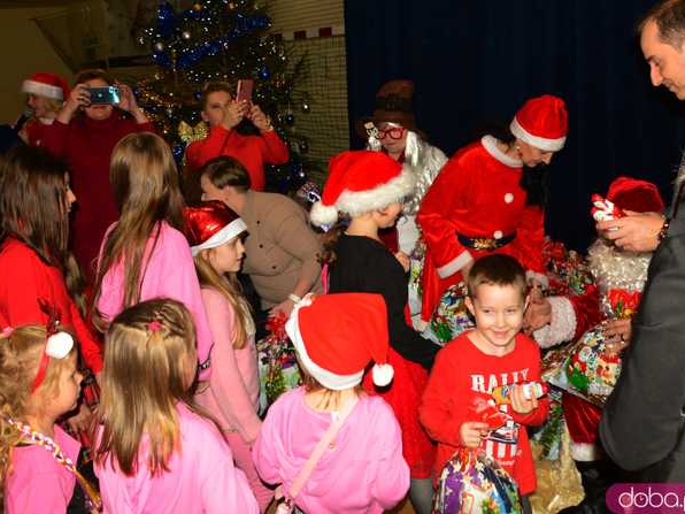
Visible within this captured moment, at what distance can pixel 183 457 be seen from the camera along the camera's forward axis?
1986 millimetres

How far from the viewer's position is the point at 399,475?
2.21 metres

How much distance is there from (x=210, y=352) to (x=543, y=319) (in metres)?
1.57

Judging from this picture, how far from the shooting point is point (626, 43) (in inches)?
161

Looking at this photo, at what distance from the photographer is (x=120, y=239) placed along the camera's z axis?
8.63 ft

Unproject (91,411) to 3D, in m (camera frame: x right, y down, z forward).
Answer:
(-1.13, 0.69, 3.12)

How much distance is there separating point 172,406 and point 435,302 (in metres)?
2.08

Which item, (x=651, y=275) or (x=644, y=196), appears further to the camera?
(x=644, y=196)

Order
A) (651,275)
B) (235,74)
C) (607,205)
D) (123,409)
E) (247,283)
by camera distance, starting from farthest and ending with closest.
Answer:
(235,74) > (247,283) > (607,205) > (123,409) > (651,275)

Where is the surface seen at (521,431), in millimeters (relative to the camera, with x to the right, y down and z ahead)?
(688, 672, 2656)

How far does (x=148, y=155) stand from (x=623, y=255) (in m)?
1.96

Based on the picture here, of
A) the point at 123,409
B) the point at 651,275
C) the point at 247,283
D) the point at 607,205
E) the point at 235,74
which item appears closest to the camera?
the point at 651,275

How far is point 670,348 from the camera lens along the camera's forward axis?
1503mm

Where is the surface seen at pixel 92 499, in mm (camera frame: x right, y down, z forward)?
(-851, 826, 2363)

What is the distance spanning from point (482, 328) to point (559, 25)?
2.72m

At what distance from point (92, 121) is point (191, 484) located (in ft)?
9.72

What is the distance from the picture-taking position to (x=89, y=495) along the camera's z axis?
2.35 m

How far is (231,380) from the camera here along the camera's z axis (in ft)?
8.79

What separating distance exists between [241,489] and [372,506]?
52 cm

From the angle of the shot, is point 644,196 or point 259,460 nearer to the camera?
point 259,460

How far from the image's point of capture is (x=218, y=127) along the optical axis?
4.83 m

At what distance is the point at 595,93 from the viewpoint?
4.33m

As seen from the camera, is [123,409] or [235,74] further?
[235,74]
